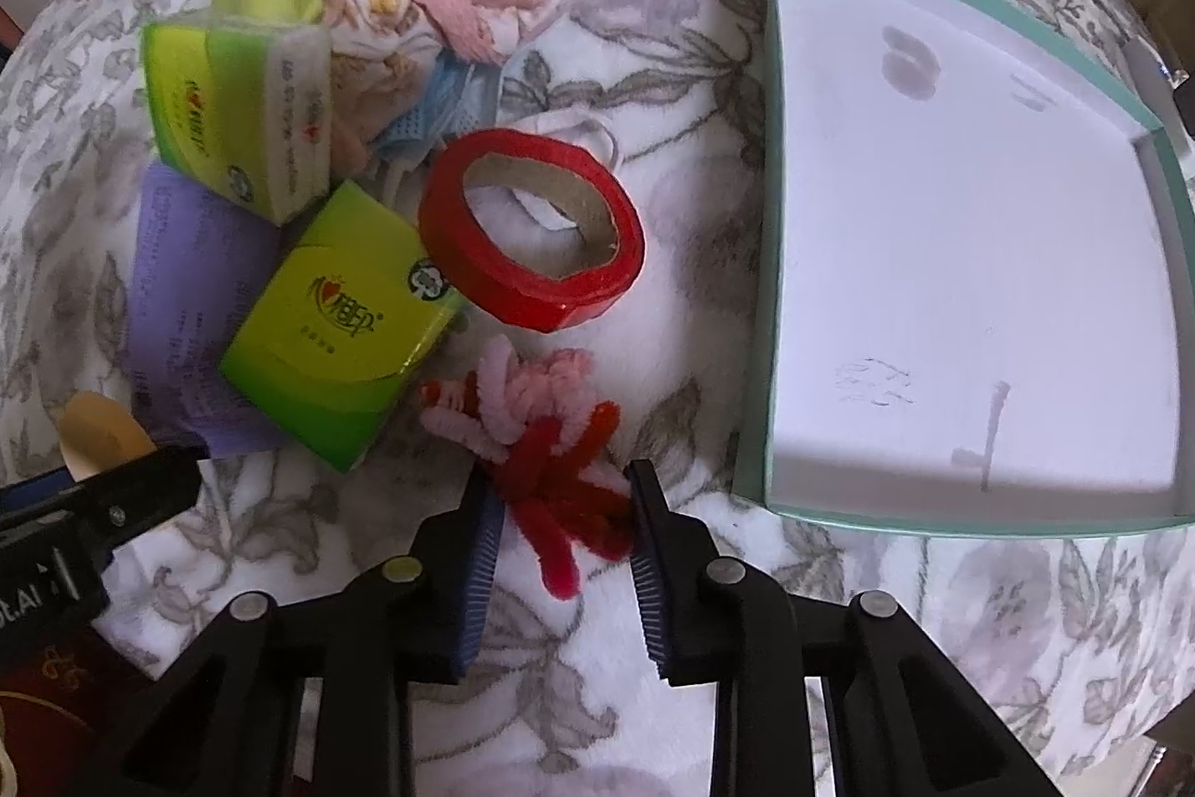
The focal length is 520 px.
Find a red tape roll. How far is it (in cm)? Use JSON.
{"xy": [549, 168], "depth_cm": 13.1}
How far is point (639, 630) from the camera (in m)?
0.120
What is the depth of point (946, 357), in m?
0.127
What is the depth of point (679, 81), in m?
0.157
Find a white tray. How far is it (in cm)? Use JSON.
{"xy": [982, 349], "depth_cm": 12.7}
